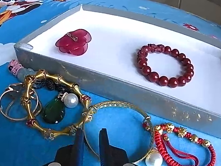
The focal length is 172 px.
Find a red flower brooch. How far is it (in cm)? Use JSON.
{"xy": [73, 42], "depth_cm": 20.2}
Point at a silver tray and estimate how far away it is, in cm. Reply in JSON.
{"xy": [117, 90], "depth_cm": 15.3}
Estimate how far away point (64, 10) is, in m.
0.34
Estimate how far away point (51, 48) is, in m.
0.22
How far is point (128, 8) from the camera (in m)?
0.36
